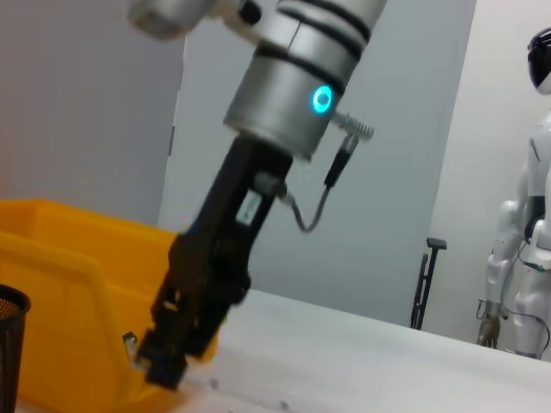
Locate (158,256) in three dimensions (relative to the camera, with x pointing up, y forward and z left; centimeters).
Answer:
(-4.4, 55.4, 10.2)

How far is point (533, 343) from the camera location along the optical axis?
5.996 ft

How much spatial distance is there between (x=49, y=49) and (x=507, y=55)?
2.26m

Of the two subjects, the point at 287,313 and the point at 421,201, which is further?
the point at 421,201

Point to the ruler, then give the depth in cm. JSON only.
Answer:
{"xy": [285, 408], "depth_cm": 53.1}

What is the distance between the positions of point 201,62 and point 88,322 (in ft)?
1.82

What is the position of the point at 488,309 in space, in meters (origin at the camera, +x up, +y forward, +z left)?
(-0.378, 2.368, -0.780)

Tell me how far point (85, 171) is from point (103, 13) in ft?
0.58

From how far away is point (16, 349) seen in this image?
356 millimetres

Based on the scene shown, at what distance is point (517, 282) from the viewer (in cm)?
232.3

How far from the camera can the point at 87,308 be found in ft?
1.41

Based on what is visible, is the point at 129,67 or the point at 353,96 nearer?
the point at 129,67

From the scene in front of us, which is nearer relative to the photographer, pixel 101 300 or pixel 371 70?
pixel 101 300

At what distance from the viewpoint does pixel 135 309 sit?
0.56 meters

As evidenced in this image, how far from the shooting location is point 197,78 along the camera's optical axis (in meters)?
0.91

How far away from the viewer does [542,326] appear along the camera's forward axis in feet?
5.97

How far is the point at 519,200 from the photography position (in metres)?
2.21

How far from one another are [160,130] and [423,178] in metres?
0.38
